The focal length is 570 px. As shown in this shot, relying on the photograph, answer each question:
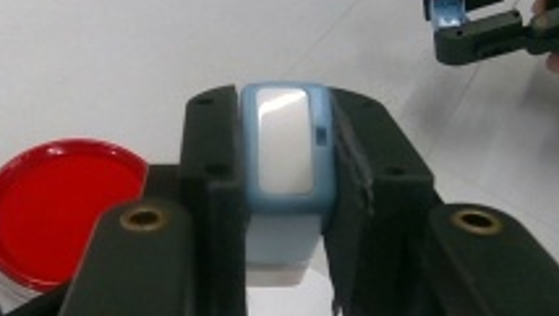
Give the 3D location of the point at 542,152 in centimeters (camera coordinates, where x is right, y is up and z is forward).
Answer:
(14.9, 0.3, 33.5)

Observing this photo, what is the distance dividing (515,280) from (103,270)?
5.0 cm

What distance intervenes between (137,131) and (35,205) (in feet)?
0.229

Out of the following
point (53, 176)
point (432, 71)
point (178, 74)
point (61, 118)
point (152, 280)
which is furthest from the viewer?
point (432, 71)

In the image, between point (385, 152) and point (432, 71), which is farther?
point (432, 71)

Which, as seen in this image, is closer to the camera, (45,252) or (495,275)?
(495,275)

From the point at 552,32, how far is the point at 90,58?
9.10 inches

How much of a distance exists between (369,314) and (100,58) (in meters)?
0.255

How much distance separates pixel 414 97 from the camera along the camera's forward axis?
34.3 cm

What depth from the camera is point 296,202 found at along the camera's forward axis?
10.0cm

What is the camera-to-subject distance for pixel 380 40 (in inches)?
14.82

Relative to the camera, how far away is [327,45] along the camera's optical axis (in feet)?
1.186

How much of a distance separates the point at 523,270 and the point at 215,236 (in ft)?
0.138

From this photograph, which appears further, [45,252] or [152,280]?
[45,252]

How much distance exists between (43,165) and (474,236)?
0.660 feet

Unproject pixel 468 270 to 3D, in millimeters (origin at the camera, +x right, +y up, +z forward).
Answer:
(23, -14, 70)

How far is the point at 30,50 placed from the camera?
29.9cm

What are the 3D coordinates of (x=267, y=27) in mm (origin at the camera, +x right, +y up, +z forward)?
(-8, 82, 361)

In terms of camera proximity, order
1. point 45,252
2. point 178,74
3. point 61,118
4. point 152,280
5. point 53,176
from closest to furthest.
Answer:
point 152,280, point 45,252, point 53,176, point 61,118, point 178,74

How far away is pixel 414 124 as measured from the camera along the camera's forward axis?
327mm

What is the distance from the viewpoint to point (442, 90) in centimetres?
35.4

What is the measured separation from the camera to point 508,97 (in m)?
0.365

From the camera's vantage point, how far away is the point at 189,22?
1.136ft
